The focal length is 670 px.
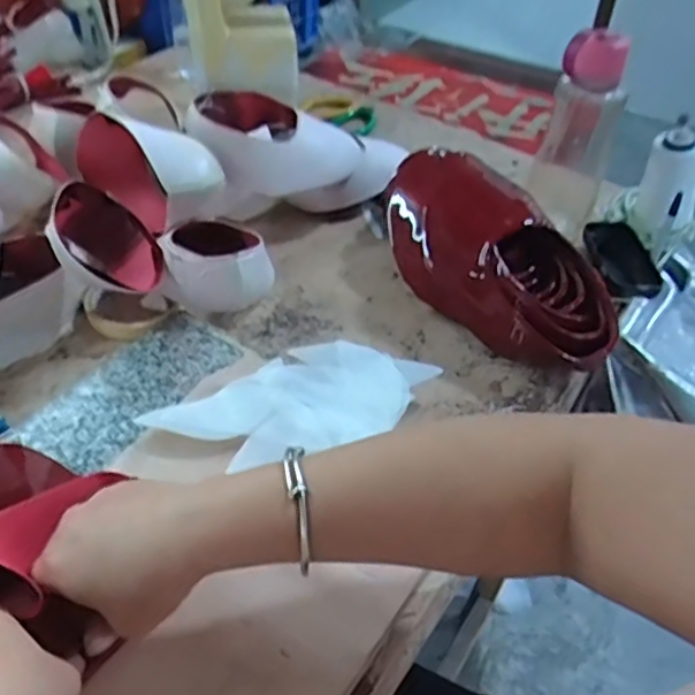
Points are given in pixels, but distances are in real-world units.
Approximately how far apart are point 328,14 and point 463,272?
228.3cm

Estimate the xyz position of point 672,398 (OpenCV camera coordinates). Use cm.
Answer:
(29.2, 4.6, 60.4)

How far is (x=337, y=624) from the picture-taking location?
39.7cm

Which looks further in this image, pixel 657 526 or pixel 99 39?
pixel 99 39

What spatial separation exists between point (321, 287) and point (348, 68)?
7.419 ft

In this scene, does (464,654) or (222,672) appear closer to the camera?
(222,672)

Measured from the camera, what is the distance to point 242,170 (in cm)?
65.8

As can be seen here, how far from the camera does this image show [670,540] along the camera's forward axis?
278 millimetres

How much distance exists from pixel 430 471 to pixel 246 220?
1.530ft

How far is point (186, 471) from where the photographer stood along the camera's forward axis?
0.469m

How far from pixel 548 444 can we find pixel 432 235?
325 millimetres

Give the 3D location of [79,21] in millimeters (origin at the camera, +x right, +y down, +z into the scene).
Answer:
(-341, -416, 858)

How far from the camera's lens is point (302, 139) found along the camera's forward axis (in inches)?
25.83

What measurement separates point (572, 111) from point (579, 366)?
245mm

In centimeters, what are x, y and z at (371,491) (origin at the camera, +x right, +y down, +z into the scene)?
(1.1, 7.0, 32.6)

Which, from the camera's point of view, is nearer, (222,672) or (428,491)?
(428,491)

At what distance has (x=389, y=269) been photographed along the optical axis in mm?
661

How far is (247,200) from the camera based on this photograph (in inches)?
27.28

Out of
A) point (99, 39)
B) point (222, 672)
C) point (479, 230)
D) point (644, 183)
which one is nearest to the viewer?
point (222, 672)

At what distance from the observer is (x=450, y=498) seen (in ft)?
1.036

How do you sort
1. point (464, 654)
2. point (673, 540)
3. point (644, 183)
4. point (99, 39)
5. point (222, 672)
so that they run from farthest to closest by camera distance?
point (464, 654), point (99, 39), point (644, 183), point (222, 672), point (673, 540)

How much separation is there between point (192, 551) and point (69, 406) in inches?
9.28

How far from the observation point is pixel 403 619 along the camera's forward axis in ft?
1.376
